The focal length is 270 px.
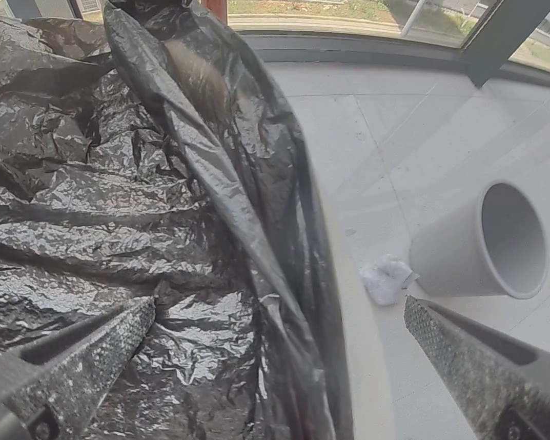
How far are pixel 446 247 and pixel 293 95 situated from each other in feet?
1.782

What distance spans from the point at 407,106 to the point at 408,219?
389mm

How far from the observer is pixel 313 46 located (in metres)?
0.676

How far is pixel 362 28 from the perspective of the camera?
0.675m

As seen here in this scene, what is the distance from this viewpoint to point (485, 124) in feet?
2.668

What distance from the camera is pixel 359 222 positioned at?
0.622 m

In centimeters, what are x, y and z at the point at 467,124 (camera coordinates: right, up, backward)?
(70.2, 31.9, -79.3)

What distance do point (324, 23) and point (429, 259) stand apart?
0.689m

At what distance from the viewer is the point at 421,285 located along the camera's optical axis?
57.5cm

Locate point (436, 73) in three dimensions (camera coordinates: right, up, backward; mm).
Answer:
(640, 548, -838)

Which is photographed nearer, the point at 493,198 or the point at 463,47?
the point at 493,198

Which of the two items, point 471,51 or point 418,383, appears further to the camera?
point 471,51

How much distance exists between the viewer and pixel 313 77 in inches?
28.49

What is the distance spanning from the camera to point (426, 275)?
1.748 feet

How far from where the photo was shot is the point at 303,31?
0.650 meters

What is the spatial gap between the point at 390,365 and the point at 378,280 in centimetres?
20.9

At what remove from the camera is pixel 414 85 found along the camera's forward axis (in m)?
0.797

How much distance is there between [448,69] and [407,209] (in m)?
0.673

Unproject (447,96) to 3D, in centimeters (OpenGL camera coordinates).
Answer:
(64.8, 43.4, -81.5)

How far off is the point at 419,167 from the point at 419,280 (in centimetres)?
32.3
